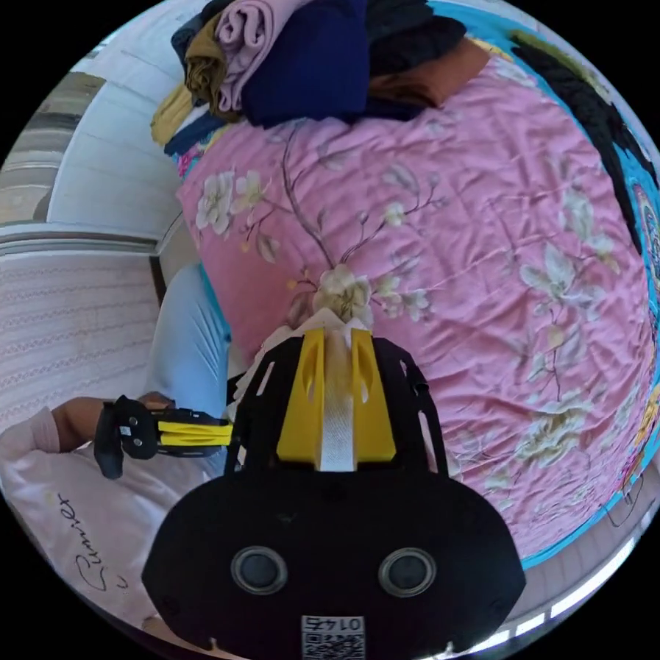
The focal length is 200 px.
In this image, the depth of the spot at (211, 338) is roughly 448 millimetres.
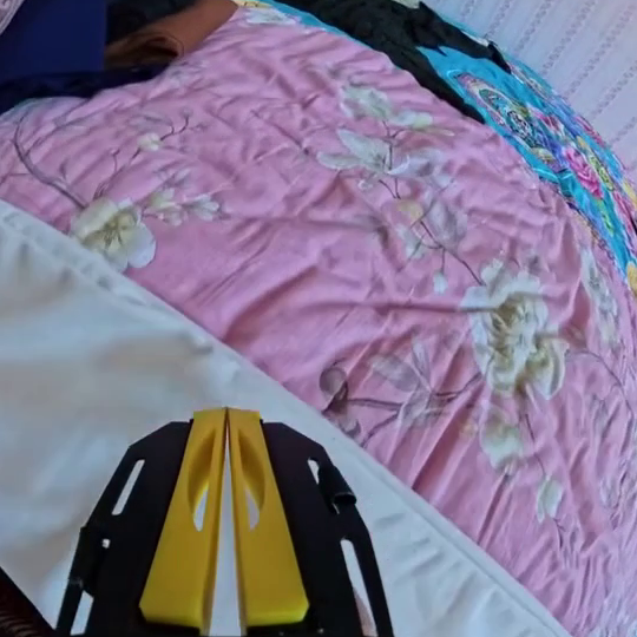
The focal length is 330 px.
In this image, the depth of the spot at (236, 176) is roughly 339 millimetres.
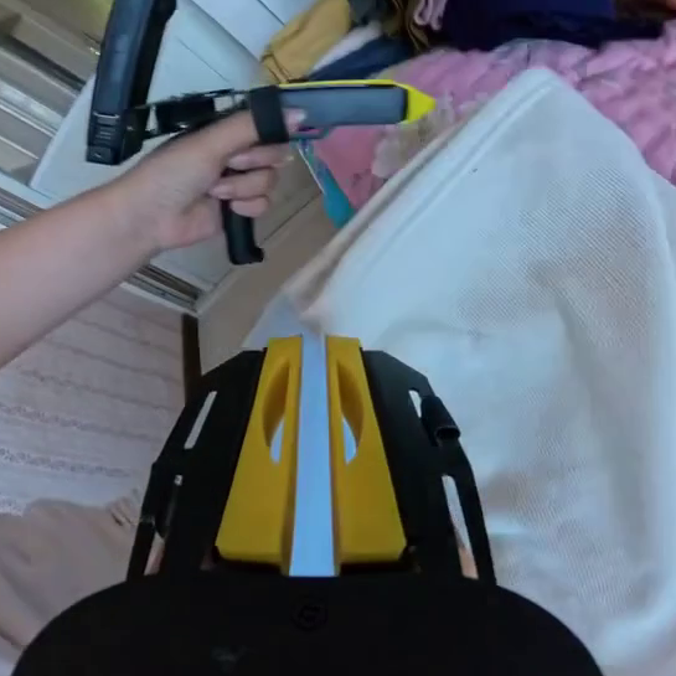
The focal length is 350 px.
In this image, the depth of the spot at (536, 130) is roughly 242 millimetres.
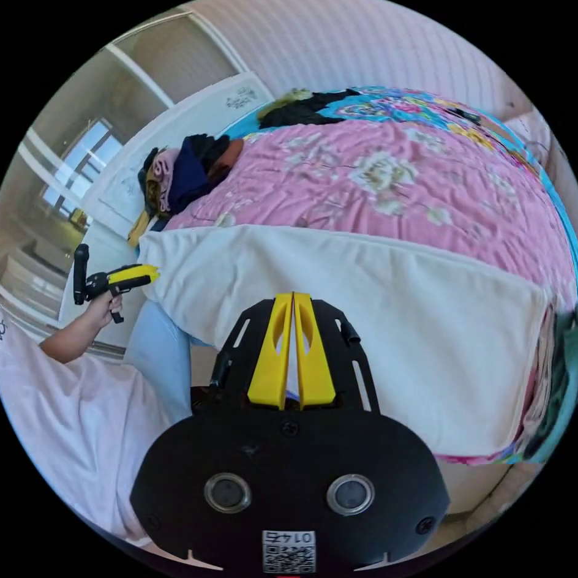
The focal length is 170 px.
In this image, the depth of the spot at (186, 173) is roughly 521 millimetres.
